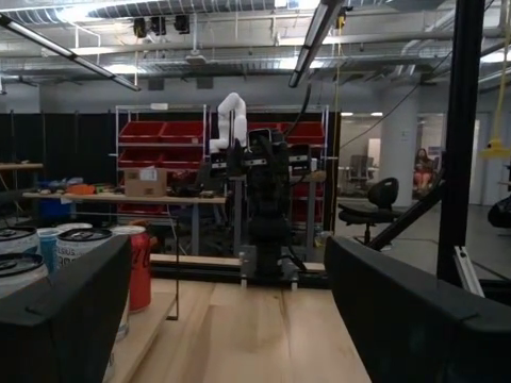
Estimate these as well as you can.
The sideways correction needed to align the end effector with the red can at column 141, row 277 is 0.107 meters to the left.
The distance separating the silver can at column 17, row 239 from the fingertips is 0.302 meters.
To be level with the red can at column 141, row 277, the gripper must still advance 0.341 meters.
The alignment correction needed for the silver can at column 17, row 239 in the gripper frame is 0.196 meters to the left and 0.102 meters down.
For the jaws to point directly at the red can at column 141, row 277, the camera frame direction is down.
